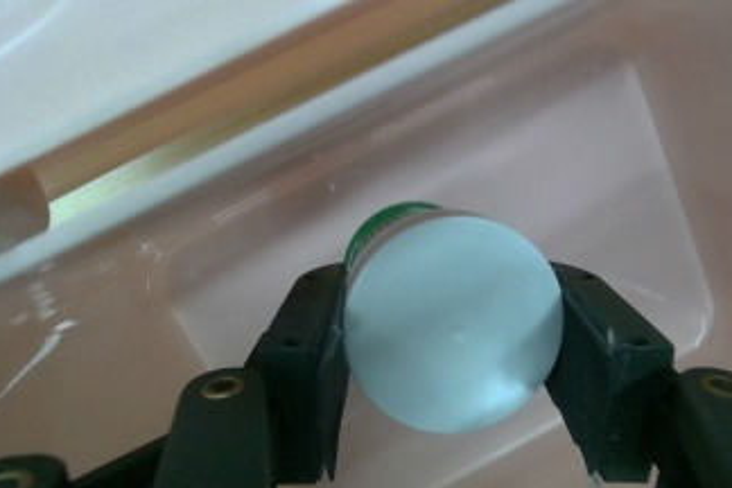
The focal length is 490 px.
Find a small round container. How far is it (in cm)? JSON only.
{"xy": [452, 301], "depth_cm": 8.7}
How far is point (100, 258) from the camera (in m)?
0.176
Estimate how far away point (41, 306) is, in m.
0.177
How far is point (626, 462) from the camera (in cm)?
7.6
